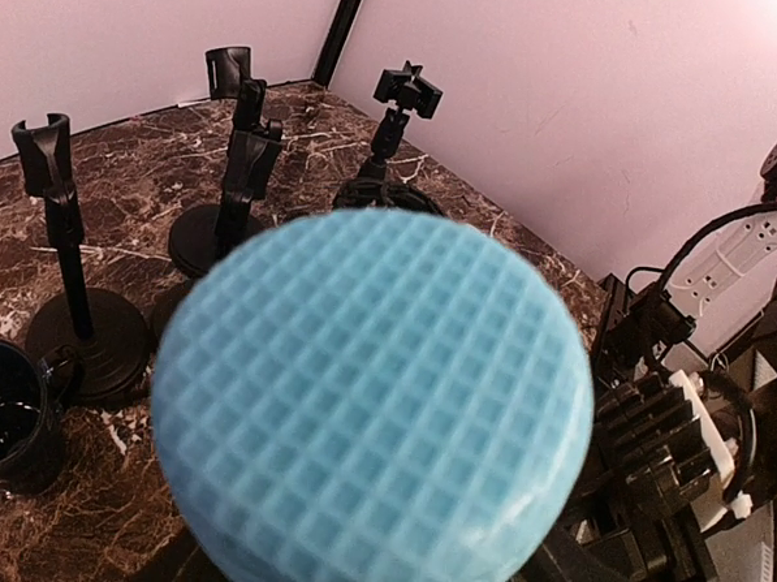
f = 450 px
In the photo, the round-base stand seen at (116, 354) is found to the left of the gripper.
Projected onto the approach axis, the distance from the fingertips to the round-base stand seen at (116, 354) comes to 20 cm.
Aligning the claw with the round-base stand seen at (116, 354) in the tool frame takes 20 cm to the left and 10 cm down.
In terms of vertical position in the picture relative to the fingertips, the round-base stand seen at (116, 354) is further up.
